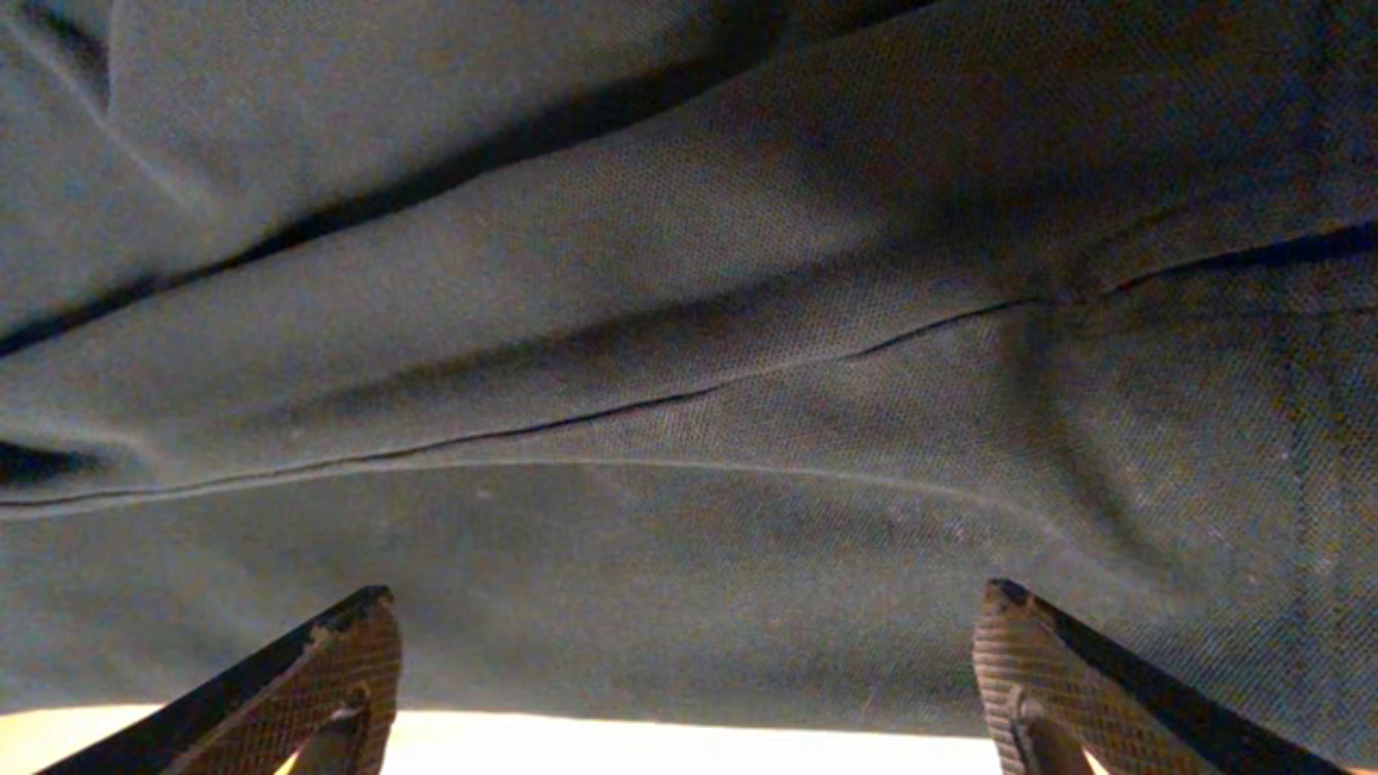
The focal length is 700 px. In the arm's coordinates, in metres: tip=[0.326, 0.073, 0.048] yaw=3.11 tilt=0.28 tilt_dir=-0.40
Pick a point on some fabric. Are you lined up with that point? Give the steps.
Fabric: pixel (677, 326)
Going straight down, the gripper lands at: (757, 459)
Gap right in the picture: about -0.018 m
Gap up in the picture: about 0.028 m
Picture right, in the arm's axes = (cos(yaw), sin(yaw)) = (cos(3.11), sin(3.11)) = (-1.000, 0.032)
Picture up, in the arm's axes = (-sin(yaw), cos(yaw)) = (-0.032, -1.000)
Move = gap right * picture right + gap up * picture up = -0.018 * (-1.000, 0.032) + 0.028 * (-0.032, -1.000) = (0.017, -0.029) m
New position = tip + move = (0.326, 0.073) + (0.017, -0.029) = (0.343, 0.044) m
Distance to move = sqrt(0.017^2 + (-0.029)^2) = 0.034 m
Lined up (within 0.02 m)? 0.034 >= 0.02, so no
